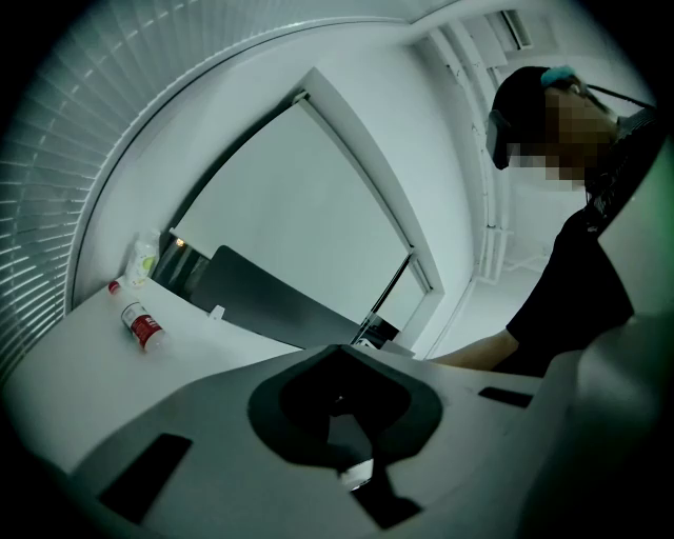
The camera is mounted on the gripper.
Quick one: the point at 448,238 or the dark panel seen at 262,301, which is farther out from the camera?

I'd go with the point at 448,238.

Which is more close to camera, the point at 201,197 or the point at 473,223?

The point at 201,197 is in front.

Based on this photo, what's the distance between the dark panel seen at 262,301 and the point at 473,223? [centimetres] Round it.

Close to 255 centimeters.

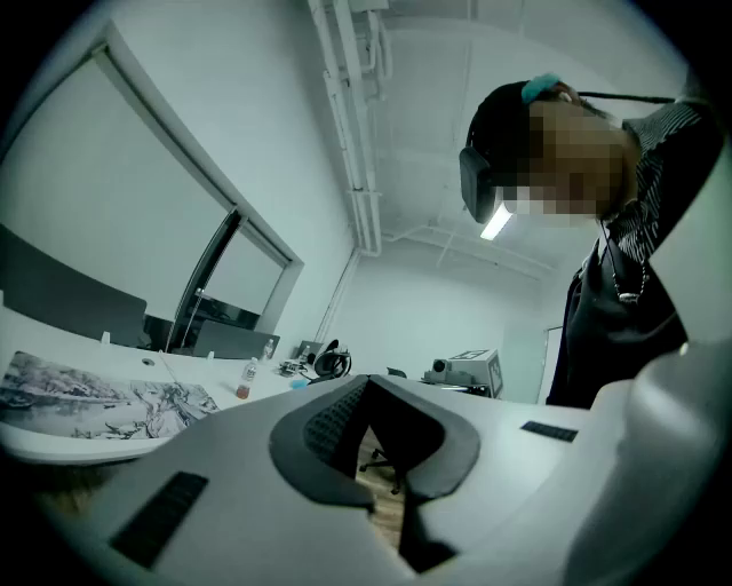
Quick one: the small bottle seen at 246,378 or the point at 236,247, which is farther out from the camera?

I'd go with the point at 236,247.

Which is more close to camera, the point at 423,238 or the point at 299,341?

The point at 299,341 is in front.

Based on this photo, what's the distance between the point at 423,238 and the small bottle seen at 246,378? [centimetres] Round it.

Close to 326 centimeters.

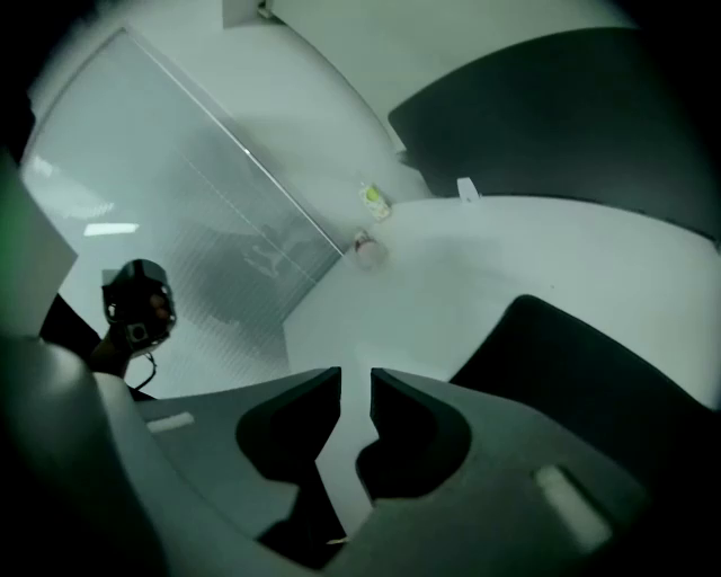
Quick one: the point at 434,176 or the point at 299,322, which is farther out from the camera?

I'd go with the point at 299,322.

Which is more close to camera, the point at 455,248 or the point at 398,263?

The point at 455,248 is in front.

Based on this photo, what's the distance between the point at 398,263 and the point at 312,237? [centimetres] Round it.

Close to 34 centimeters.

